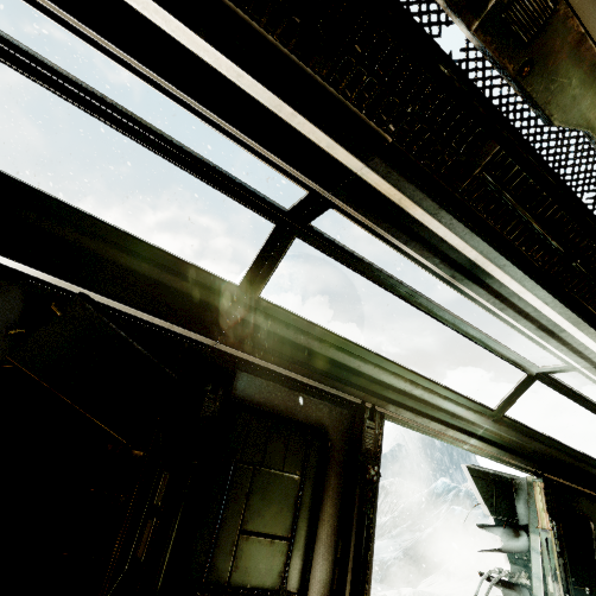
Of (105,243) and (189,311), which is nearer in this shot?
(105,243)

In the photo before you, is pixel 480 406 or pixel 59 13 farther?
pixel 480 406

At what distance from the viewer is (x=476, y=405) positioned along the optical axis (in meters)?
4.53

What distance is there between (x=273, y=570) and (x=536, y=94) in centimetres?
380

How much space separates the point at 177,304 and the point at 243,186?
3.44 ft

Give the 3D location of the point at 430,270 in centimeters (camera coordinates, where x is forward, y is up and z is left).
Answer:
(315, 22, -108)

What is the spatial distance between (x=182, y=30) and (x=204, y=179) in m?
0.94

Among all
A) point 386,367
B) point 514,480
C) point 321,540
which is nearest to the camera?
point 321,540

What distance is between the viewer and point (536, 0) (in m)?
1.98

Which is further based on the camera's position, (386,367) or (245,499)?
(386,367)

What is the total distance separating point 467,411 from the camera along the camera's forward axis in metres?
4.54

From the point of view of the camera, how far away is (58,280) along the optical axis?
2651mm

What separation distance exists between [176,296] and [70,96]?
1.43 m

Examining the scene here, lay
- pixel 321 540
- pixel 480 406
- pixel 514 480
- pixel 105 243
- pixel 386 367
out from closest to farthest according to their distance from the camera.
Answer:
pixel 105 243 < pixel 321 540 < pixel 386 367 < pixel 480 406 < pixel 514 480

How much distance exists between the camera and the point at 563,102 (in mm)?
2284

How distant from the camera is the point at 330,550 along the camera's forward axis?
3.36 m

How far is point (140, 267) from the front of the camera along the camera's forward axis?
2.77m

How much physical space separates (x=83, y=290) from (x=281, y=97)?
6.29 feet

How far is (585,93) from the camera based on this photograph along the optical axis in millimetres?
2284

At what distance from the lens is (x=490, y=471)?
240 inches

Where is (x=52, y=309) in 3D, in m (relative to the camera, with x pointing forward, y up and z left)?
(2.57, -0.08, 1.70)

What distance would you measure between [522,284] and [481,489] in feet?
14.3

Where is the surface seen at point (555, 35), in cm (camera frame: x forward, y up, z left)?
(208, 137, -134)
